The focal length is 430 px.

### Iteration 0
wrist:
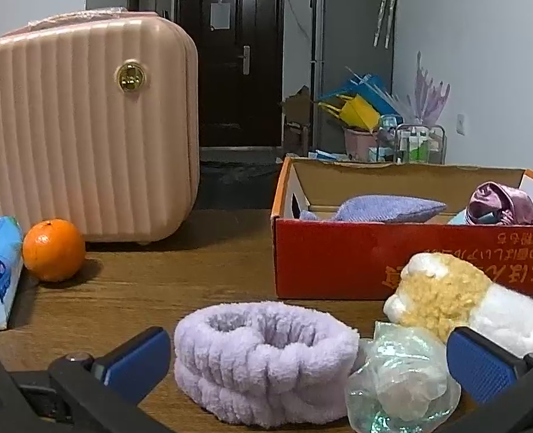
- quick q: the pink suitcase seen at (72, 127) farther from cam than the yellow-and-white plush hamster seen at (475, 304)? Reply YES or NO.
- YES
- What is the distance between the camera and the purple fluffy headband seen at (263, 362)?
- approx. 19.2 cm

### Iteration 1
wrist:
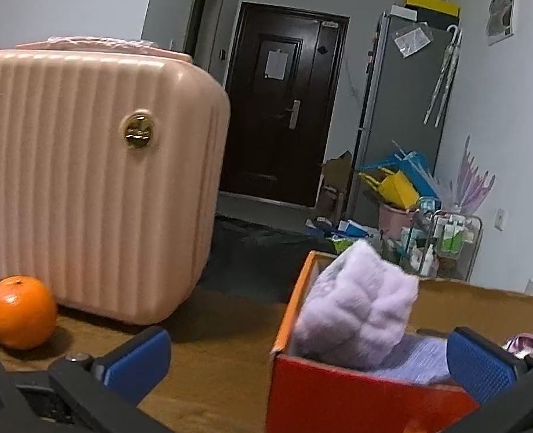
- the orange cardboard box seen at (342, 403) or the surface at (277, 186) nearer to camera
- the orange cardboard box seen at (342, 403)
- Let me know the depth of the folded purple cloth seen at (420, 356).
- approx. 26.1 cm
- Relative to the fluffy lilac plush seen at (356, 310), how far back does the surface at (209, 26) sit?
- approx. 350.2 cm
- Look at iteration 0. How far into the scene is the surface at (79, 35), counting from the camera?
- approx. 36.0 cm
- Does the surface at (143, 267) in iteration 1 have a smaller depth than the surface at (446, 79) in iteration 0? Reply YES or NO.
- YES
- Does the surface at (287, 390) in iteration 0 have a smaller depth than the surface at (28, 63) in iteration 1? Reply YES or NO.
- YES
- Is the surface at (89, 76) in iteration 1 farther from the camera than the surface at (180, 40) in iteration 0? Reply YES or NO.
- NO
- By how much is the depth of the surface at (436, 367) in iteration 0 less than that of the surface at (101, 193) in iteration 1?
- 14.0 cm
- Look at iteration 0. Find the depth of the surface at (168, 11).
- approx. 406.5 cm
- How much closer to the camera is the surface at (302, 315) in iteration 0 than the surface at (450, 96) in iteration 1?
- 238.9 cm
